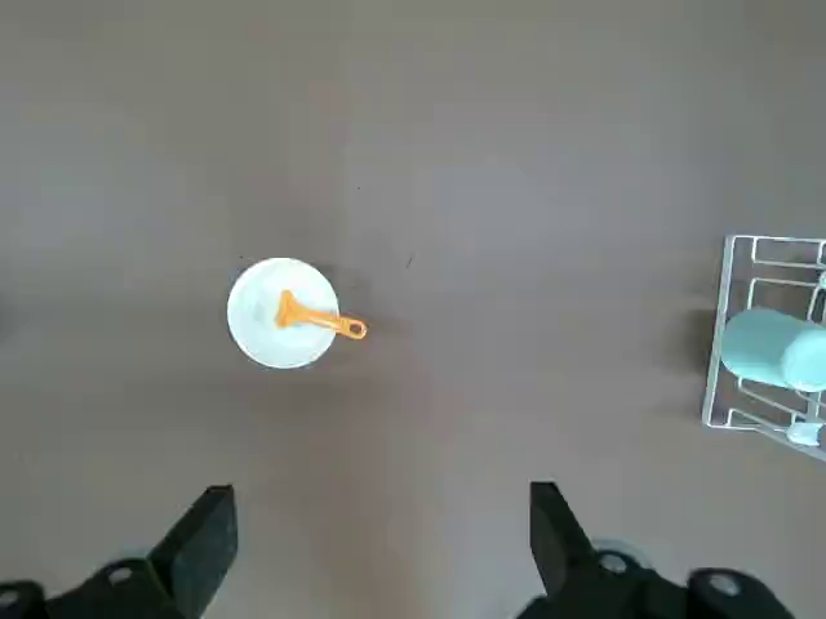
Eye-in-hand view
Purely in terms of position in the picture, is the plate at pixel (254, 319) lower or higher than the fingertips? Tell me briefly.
In the picture, the plate at pixel (254, 319) appears higher than the fingertips.
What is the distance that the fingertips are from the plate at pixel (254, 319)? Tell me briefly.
44.3 cm.
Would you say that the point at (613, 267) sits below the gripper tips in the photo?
No.
